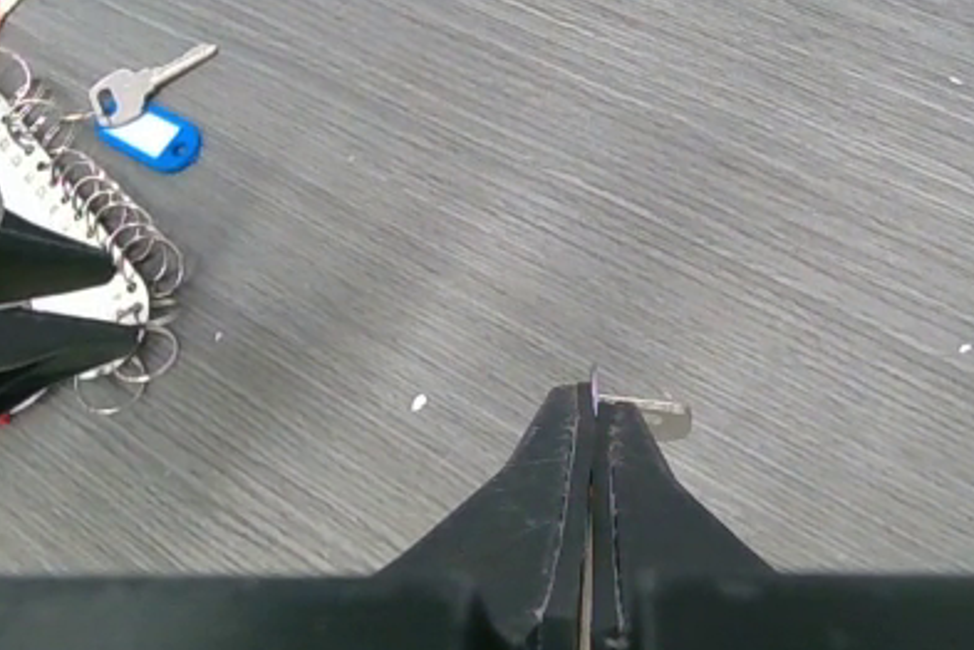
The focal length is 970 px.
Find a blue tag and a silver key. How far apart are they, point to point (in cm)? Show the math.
Blue tag: pixel (162, 142), depth ≈ 36.5 cm
Silver key: pixel (122, 93), depth ≈ 37.5 cm
Difference across the image ≈ 2.9 cm
Depth difference = 37.5 − 36.5 = 1.0 cm
Total distance = √(difference across the image² + depth difference²) = √(2.9² + 1.0²) = 3.1 cm
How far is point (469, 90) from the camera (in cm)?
35.1
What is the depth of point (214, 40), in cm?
37.8
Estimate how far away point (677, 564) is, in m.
0.08
